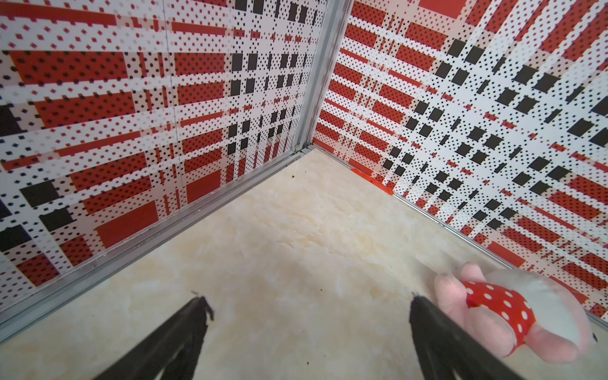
The real-world distance between the spot at pixel (451, 220) and the pink plush toy seen at (493, 313) is approximately 30 cm.
The 3D distance between the spot at pixel (336, 142) and the spot at pixel (527, 186) comes to 39 cm.
The pink plush toy seen at (493, 313) sits 23 cm from the camera.
Of the two, the spot at pixel (336, 142) and the spot at pixel (72, 307), the farther is the spot at pixel (336, 142).
